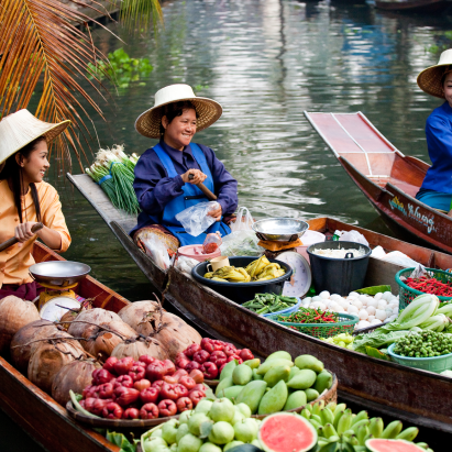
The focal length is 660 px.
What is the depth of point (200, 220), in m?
4.738
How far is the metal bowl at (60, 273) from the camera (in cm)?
379.9
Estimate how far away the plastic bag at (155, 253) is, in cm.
453.1
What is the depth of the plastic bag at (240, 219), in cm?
476.2
